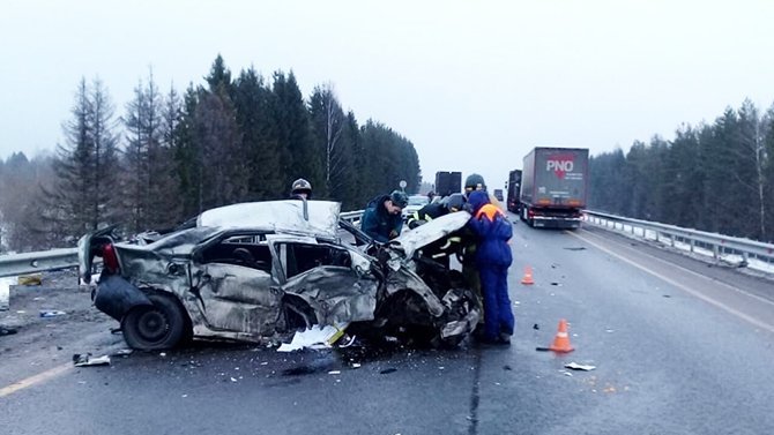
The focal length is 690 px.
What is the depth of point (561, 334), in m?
7.477
